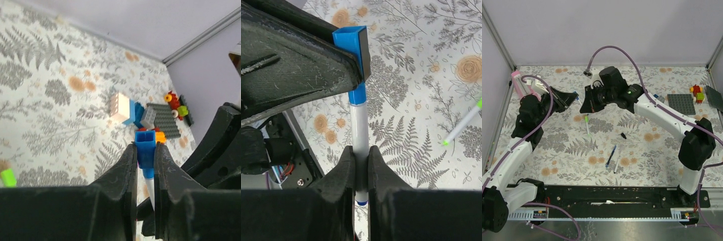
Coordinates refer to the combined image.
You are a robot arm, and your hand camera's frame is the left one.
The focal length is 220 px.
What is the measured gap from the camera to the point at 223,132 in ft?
0.54

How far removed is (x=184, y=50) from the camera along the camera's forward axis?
906mm

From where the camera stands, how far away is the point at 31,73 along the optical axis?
0.45 m

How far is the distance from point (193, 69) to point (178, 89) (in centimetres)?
10.9

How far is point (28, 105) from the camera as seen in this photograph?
0.42 m

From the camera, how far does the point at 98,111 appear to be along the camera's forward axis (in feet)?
1.75

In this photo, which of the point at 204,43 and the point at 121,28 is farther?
the point at 204,43

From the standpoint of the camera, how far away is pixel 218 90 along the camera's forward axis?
32.43 inches

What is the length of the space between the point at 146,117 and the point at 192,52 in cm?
48.0

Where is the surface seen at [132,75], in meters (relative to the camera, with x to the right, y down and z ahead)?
(0.041, -0.149, 0.711)

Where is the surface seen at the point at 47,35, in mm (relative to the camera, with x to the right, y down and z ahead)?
(-165, -195, 526)

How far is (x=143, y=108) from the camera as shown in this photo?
634mm

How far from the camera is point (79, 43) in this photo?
592 millimetres

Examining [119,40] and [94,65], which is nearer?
[94,65]

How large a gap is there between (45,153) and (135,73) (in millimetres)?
433

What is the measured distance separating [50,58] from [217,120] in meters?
0.42

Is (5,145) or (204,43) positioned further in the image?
(204,43)

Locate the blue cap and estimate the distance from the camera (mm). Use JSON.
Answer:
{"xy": [145, 140], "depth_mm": 140}
